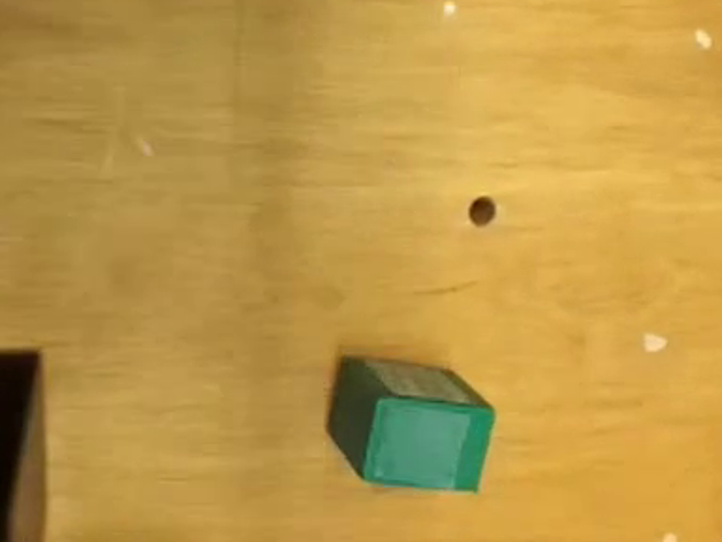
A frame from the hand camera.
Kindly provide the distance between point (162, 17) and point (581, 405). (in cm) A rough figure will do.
19 centimeters.

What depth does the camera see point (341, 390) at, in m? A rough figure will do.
0.45 meters.

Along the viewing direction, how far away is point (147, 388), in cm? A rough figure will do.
44 centimeters.

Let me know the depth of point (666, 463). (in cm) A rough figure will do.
50 centimeters.

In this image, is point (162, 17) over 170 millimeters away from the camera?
Yes.

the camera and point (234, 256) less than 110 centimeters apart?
Yes.

